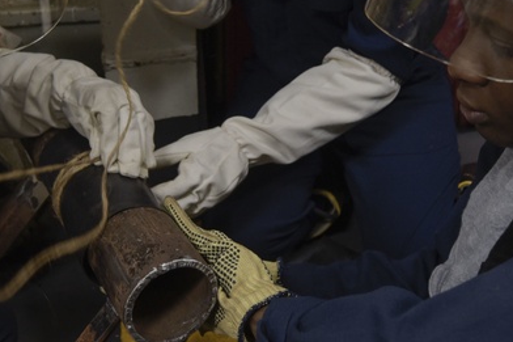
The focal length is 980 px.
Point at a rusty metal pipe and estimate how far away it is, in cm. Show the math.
Pixel: (132, 248)
Endpoints: (49, 133), (190, 332)
Size in pixels = sqrt((190 - 49)**2 + (332 - 133)**2) = 244 px
Actual size ~ 19.8 cm
Depth = focal length * actual size / size in pixels = 980 * 19.8 / 244 = 79.5 cm
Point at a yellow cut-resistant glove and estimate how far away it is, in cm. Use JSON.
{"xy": [232, 278], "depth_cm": 80.0}
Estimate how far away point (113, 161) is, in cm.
88.7
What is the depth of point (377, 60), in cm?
104.8
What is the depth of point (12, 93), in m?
1.064
